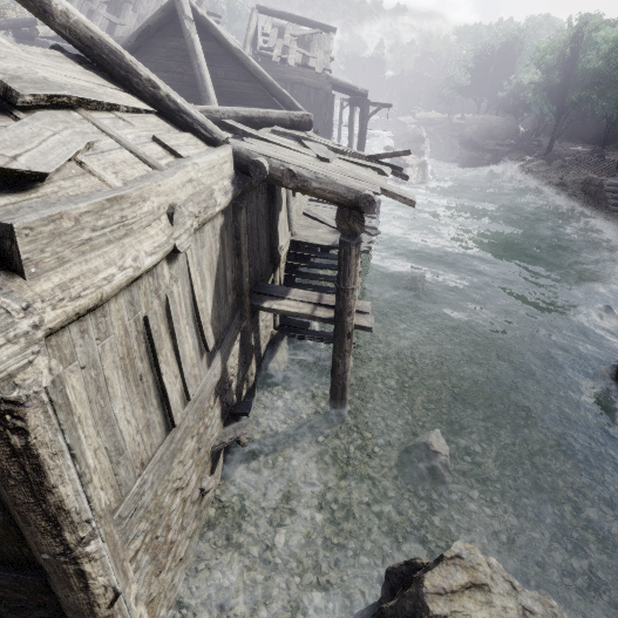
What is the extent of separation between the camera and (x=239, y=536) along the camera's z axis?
6.33 m

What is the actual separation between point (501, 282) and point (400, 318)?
6495 millimetres

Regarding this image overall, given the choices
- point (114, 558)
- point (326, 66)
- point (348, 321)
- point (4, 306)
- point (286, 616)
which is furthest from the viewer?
point (326, 66)

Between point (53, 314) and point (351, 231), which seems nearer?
point (53, 314)

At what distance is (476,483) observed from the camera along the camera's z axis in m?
7.63

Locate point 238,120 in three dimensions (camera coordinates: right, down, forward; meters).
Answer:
(-1.64, -4.49, 9.30)

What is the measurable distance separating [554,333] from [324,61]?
19.3 metres

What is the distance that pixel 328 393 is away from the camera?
9.61 meters

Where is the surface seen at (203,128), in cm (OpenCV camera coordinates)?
(-158, -274, 596)

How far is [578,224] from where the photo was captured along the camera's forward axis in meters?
23.0

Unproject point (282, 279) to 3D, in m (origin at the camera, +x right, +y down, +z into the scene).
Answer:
(-0.76, -0.85, 11.25)

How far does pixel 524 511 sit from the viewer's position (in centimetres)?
713

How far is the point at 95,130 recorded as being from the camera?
4.35 metres

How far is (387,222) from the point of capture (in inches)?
897

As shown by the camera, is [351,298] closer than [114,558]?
No

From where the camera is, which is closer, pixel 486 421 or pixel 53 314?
pixel 53 314

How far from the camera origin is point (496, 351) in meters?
11.8

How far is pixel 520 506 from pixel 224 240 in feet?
25.4

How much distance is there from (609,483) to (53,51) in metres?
12.6

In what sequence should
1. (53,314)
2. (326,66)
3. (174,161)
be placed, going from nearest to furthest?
(53,314)
(174,161)
(326,66)

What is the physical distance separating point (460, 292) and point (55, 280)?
1486 centimetres

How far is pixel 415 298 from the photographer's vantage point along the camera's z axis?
48.1ft

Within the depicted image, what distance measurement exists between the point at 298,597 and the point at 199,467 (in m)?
2.52
